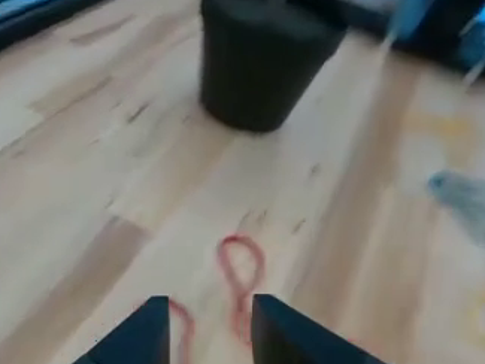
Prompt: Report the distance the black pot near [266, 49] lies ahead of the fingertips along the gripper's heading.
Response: 28.1 cm

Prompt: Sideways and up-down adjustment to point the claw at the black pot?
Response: Right by 5.8 cm; up by 6.1 cm

